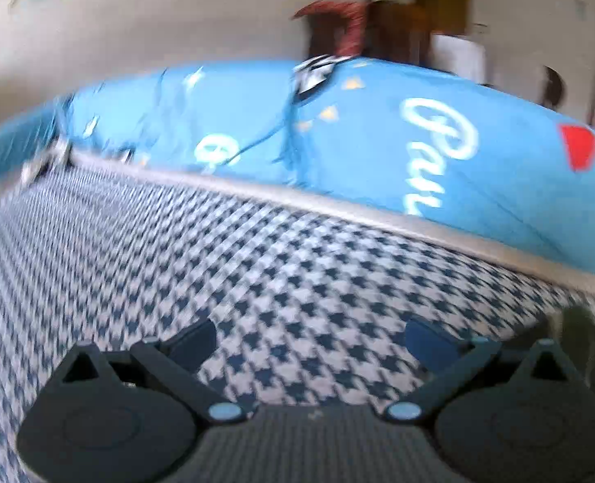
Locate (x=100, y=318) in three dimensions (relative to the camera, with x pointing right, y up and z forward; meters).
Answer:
(-0.182, -0.068, 0.230)

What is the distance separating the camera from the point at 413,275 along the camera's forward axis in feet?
0.853

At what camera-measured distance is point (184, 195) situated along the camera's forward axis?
1.282 ft

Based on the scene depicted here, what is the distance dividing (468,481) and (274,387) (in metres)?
0.170

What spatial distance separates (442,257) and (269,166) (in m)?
0.237

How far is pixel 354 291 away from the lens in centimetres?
24.8

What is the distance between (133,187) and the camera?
1.390 feet

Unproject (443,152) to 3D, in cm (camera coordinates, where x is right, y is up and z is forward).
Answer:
(15.5, 9.7, 29.0)

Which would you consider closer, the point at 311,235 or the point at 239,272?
the point at 239,272

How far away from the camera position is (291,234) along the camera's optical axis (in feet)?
1.026

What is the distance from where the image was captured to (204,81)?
398 mm

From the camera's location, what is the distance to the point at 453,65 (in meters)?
1.317

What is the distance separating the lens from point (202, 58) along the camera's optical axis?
1225 millimetres

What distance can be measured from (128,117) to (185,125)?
167 millimetres

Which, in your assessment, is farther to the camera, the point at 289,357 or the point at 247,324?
the point at 247,324

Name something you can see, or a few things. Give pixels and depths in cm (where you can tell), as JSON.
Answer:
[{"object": "bright blue sheet", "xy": [389, 132], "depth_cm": 31.0}, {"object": "houndstooth cloth", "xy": [291, 279], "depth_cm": 26.3}, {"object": "beige band", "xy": [349, 209]}]

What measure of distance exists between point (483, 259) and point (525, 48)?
152.39 inches

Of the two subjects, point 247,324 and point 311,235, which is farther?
point 311,235
